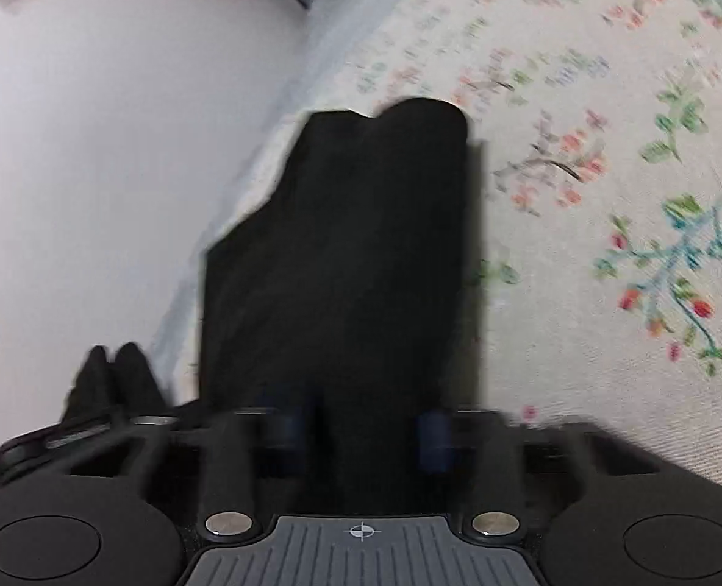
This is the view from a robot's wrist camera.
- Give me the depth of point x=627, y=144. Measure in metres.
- ~0.109 metres
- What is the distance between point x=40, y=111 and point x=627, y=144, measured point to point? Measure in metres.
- ~1.608 metres
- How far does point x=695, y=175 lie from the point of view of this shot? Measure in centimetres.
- ~8.5 centimetres
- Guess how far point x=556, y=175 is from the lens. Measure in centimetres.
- ~13.1 centimetres
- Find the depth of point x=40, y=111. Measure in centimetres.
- ~111.8 centimetres
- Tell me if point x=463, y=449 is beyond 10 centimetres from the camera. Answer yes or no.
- no
